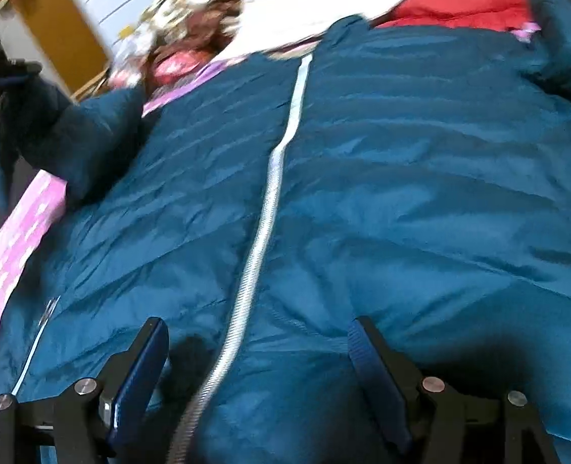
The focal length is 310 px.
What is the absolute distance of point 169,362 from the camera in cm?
11.9

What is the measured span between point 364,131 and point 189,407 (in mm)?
180

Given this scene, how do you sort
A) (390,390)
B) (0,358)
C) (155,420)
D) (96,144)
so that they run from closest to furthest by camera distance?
1. (390,390)
2. (155,420)
3. (0,358)
4. (96,144)

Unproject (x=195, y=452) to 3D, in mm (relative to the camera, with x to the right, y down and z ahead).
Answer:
(-29, 76, 85)

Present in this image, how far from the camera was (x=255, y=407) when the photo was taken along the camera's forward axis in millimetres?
92

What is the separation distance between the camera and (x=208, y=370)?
0.111m

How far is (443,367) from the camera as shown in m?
0.085

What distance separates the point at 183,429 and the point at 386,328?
82 mm

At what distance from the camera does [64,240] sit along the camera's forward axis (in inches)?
9.62

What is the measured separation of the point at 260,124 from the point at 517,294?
239 mm

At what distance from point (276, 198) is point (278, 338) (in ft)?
0.296

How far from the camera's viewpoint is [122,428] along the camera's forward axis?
0.196 feet

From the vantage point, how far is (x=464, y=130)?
0.520 feet

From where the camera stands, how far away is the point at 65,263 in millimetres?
223

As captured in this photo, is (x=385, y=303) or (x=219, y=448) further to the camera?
(x=385, y=303)

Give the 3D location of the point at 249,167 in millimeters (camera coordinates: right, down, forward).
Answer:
(-25, -46, 218)

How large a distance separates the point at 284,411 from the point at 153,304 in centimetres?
9.1

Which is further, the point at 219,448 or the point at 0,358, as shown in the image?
the point at 0,358

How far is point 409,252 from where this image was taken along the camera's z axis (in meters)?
0.118

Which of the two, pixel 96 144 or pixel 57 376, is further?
pixel 96 144

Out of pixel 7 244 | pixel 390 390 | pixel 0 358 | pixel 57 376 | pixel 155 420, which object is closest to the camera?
pixel 390 390

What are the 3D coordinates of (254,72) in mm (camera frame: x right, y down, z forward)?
(-37, -216, 382)

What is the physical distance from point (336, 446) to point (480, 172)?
0.135 metres
